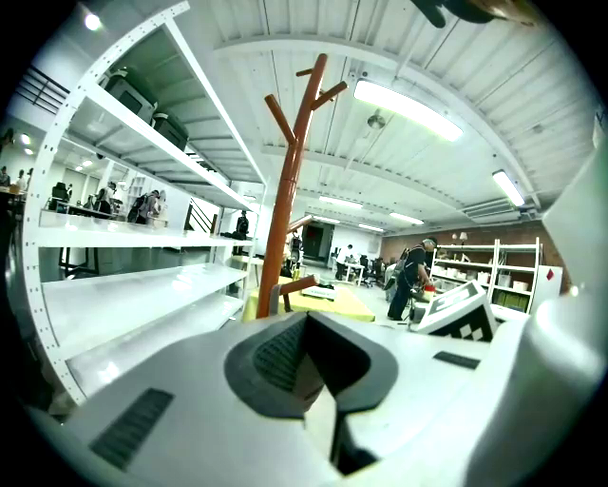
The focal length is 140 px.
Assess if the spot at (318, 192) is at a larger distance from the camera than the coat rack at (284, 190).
Yes.
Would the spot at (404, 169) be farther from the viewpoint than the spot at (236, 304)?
Yes.
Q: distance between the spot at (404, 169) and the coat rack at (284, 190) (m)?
2.87 metres.
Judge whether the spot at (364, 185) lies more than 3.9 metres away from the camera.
No.
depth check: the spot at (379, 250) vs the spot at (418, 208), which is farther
The spot at (379, 250).
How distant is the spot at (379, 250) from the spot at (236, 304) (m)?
4.26 metres.
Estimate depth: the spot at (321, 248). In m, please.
4.50 metres.
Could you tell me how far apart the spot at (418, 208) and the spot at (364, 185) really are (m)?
1.84 metres.
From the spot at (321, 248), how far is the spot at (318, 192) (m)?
1.75 metres.
